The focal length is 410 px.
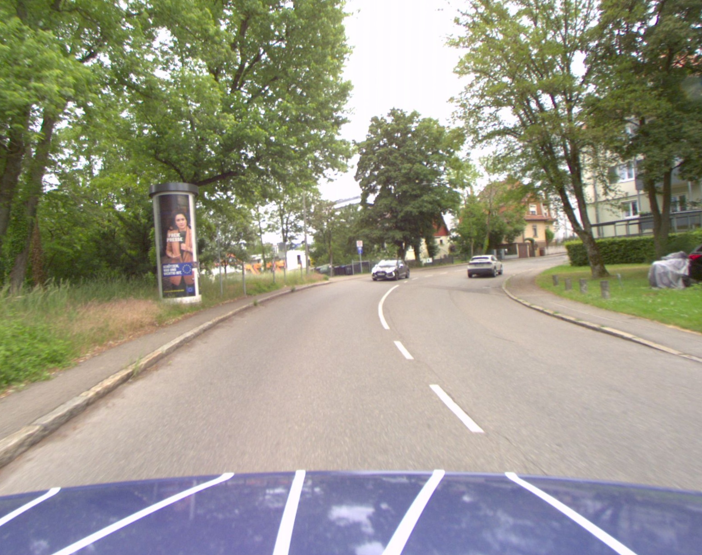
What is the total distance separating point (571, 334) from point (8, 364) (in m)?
10.4

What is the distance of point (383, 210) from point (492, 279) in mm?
16786

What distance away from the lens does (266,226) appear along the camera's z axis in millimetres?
57318

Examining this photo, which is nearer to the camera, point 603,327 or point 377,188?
point 603,327

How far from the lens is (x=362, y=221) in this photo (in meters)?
45.7

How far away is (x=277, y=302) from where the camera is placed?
52.6 ft

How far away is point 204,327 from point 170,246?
4.15m

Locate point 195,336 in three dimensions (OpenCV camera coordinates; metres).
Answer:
(-3.36, 1.25, 8.44)

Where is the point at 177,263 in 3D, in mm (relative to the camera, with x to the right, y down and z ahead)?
(-5615, -471, 12512)

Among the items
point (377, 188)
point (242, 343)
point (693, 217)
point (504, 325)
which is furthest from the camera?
point (377, 188)

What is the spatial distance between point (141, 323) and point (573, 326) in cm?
1007

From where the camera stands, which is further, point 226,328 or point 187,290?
point 187,290

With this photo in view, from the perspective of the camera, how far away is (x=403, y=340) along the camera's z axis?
8833 mm

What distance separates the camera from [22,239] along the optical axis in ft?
43.5

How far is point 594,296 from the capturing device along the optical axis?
14.3m

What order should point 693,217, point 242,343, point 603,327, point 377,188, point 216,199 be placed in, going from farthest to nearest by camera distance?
point 377,188 > point 693,217 > point 216,199 > point 603,327 > point 242,343

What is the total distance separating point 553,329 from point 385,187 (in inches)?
1390

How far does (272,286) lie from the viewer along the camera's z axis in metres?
20.7

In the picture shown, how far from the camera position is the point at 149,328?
917 cm

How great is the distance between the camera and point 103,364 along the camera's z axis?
6.28 meters

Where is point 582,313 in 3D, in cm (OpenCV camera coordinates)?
(619, 96, 1213)

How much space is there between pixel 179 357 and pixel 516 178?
2086 cm

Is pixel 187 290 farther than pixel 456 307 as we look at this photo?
No
